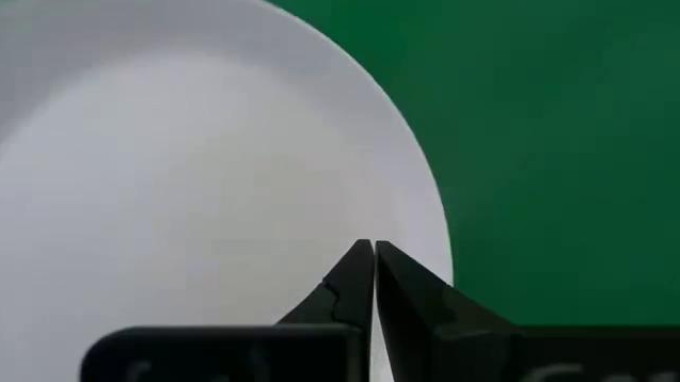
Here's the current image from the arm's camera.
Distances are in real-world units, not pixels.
The direct distance between the spot at pixel (334, 140) and the spot at pixel (469, 225) works out to 10 cm.
The distance from the camera to the spot at pixel (469, 225) is 21 cm.
From the spot at pixel (580, 264) to the spot at pixel (659, 274) it is 5 cm.
Seen from the camera, the spot at pixel (580, 264) lies at a depth of 21 cm.
The camera sees the spot at pixel (602, 48) at a depth of 23 cm.
The direct distance between the spot at pixel (579, 220) and the spot at pixel (602, 48) works out to 12 cm.
The photo places the spot at pixel (334, 140) at a depth of 19 cm.
The range from the camera to the spot at pixel (659, 274) is 21 cm.
